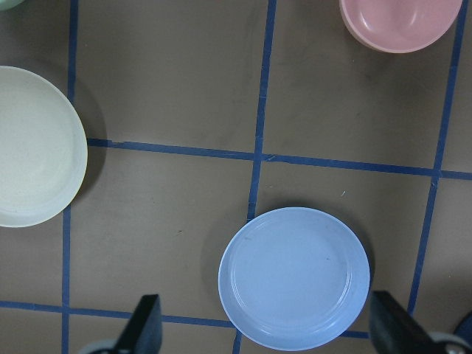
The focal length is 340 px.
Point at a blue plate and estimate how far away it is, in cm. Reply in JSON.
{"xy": [293, 276], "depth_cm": 47.3}
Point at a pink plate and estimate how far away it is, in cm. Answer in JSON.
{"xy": [394, 26], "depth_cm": 42.3}
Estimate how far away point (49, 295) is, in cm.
47.8
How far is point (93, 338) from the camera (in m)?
0.49
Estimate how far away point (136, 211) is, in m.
0.46
